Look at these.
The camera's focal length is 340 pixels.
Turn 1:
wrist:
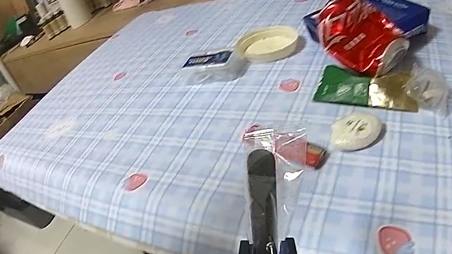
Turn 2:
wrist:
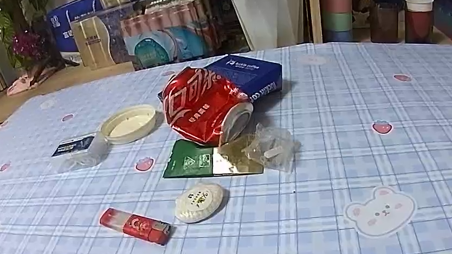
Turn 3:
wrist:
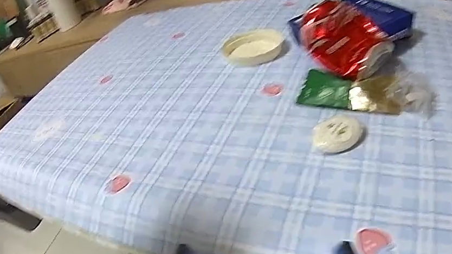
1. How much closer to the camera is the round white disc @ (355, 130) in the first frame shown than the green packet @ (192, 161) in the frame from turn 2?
6.5cm.
